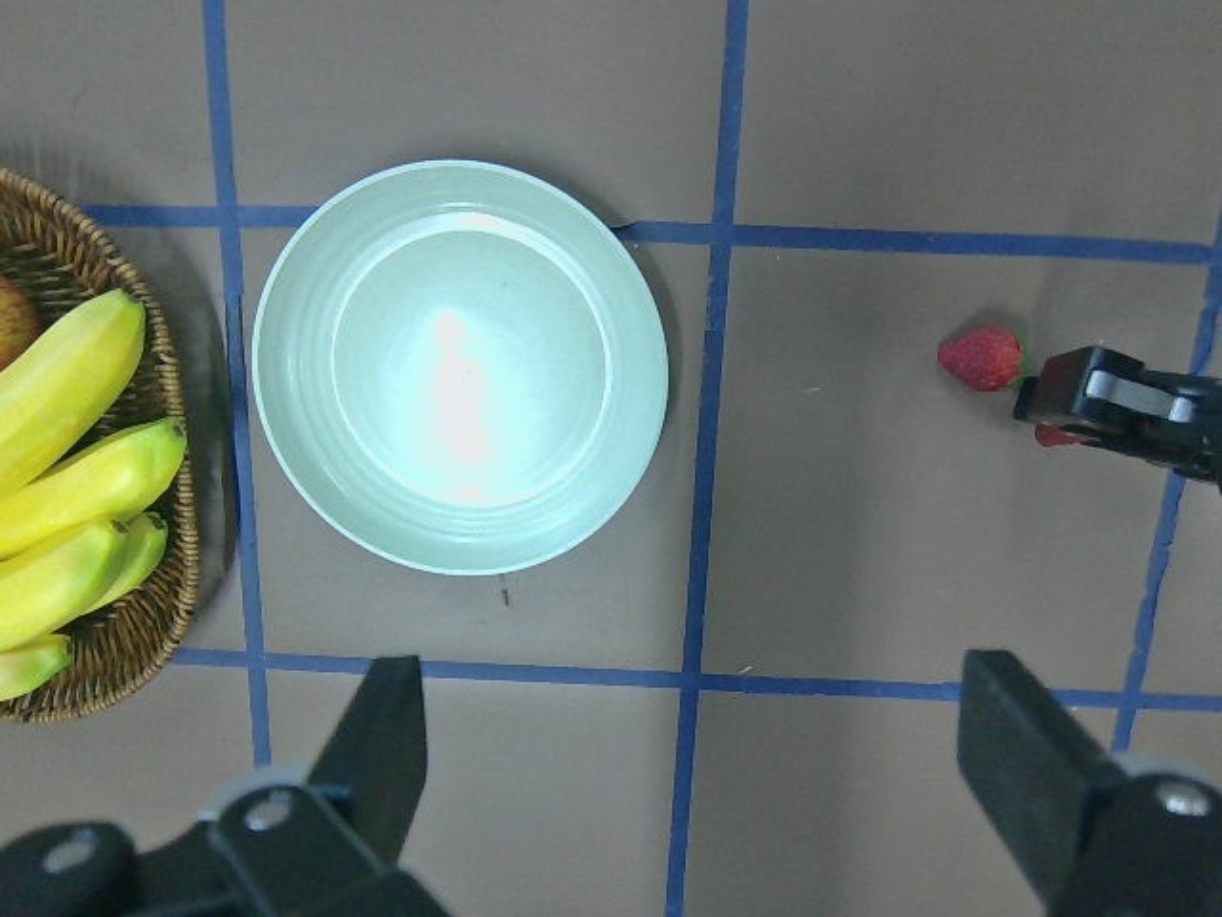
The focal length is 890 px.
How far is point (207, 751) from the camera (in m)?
0.506
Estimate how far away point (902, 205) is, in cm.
42.3
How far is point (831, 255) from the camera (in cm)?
42.9
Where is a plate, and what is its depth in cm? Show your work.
Pixel: (461, 362)
Edges: (252, 367), (667, 367)
Apparent size = 667 - 252 = 415 px
Physical size ≈ 19.6 cm
Distance = focal length * physical size / apparent size = 890 * 19.6 / 415 = 42.0 cm
